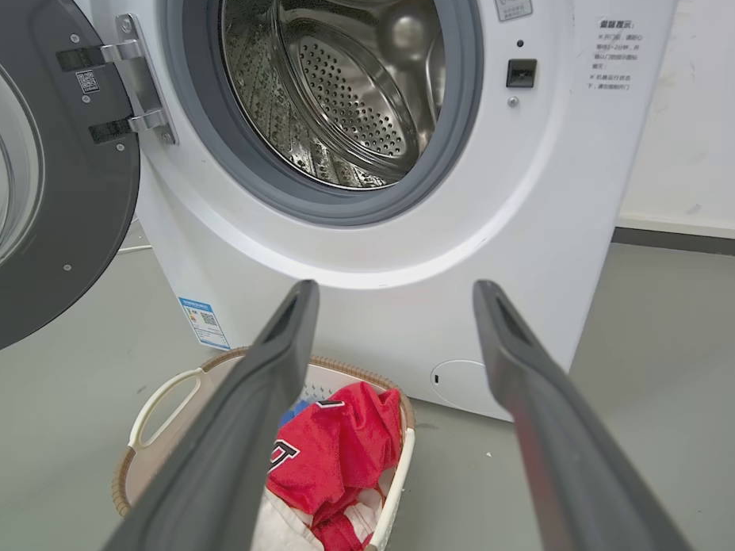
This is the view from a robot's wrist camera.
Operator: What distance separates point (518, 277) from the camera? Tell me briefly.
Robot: From where the picture was taken, point (518, 277) is about 16.1 in away.
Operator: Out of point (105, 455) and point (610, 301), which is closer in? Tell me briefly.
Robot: The nearer to the camera, of point (105, 455) and point (610, 301), is point (105, 455).
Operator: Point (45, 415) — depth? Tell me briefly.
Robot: From the lens, point (45, 415) is about 27.8 in away.
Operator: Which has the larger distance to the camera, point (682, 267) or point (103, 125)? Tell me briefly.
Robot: Comparing point (682, 267) with point (103, 125), the object at greater depth is point (682, 267).
